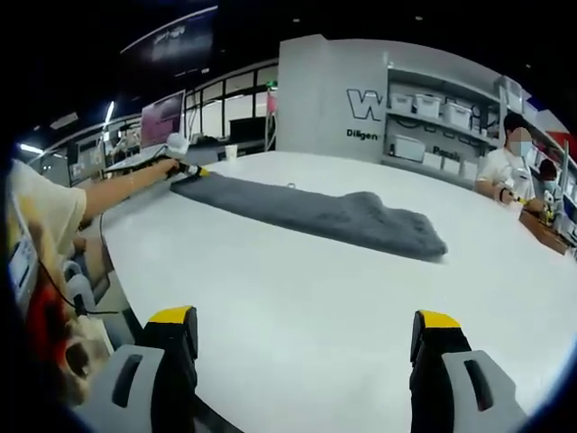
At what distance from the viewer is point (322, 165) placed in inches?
33.28

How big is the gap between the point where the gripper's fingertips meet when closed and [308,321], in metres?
0.05

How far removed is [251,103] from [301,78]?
1634 millimetres

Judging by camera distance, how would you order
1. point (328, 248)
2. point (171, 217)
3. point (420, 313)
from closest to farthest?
1. point (420, 313)
2. point (328, 248)
3. point (171, 217)

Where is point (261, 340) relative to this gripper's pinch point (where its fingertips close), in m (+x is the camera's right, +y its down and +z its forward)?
(-0.044, 0.048, 0.017)

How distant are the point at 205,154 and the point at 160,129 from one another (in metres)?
1.74

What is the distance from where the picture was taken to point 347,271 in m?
0.23

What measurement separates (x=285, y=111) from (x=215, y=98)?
265.8cm

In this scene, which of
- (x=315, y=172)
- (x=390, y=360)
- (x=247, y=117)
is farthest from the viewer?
(x=247, y=117)

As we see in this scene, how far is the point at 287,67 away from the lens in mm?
2268

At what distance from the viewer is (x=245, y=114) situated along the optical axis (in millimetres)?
3640

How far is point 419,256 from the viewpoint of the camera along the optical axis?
25.3cm

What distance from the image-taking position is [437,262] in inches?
9.34

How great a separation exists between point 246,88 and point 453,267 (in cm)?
460.9

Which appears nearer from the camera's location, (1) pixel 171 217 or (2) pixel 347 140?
(1) pixel 171 217

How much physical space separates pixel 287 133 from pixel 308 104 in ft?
1.98

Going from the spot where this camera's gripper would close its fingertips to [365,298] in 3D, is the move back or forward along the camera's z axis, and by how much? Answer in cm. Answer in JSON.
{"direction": "forward", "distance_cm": 6.3}

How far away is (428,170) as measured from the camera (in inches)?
71.11

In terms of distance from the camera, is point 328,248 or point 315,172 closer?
point 328,248

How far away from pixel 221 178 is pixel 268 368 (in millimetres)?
575

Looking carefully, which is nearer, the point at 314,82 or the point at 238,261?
the point at 238,261

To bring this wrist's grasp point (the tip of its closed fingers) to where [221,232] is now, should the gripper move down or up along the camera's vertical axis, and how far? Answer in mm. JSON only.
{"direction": "up", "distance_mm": 42}

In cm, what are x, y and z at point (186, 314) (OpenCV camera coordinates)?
(-6.3, 5.0, 8.4)

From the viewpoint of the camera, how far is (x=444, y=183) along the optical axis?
0.79 m

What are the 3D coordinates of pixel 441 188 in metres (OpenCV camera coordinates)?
(0.657, -0.167, 0.687)

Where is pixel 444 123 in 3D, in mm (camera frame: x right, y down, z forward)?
(1559, -1080, 1365)

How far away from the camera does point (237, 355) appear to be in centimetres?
12.8
